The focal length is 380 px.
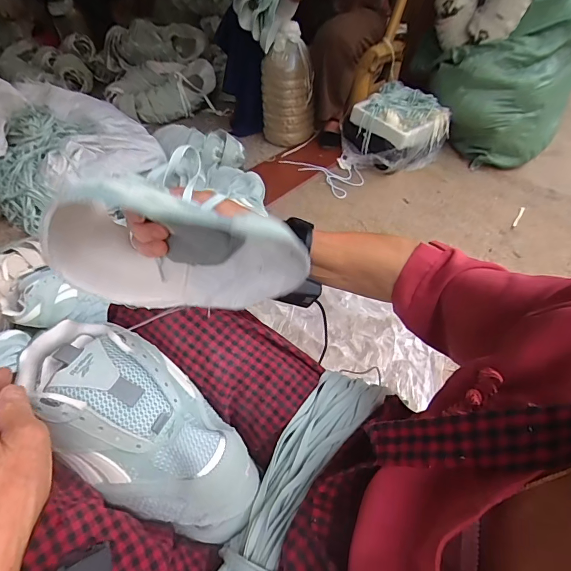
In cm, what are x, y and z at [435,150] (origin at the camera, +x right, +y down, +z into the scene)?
(59.1, -53.5, 148.7)

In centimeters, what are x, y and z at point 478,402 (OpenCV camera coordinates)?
(13.1, 7.9, 25.5)

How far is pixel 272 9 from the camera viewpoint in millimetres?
1174

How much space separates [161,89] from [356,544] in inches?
68.98

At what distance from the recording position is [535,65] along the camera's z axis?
134.8cm

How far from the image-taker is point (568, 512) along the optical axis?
0.547ft

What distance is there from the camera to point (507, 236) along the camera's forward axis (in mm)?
1267

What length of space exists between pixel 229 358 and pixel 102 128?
41.20 inches

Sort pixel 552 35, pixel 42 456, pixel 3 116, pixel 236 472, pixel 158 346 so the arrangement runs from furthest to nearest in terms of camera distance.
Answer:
pixel 552 35 > pixel 3 116 > pixel 158 346 > pixel 236 472 > pixel 42 456

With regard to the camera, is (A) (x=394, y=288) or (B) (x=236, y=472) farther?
(A) (x=394, y=288)

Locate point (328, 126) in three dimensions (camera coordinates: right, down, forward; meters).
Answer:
(0.172, -0.638, 1.507)

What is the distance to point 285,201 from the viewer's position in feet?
4.111

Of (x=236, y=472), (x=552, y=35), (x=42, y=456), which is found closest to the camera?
(x=42, y=456)

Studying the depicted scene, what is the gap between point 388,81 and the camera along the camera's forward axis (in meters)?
1.506

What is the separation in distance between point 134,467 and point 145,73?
1695 millimetres

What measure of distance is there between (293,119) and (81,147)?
75.9 cm

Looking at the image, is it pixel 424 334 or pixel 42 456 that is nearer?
pixel 42 456

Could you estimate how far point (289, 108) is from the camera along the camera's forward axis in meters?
1.398

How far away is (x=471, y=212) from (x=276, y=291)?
4.057 feet

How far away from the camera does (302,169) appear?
1.400 metres

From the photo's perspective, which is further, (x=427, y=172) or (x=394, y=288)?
(x=427, y=172)

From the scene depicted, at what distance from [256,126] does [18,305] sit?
115.4 cm

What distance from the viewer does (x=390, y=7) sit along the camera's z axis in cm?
142.3
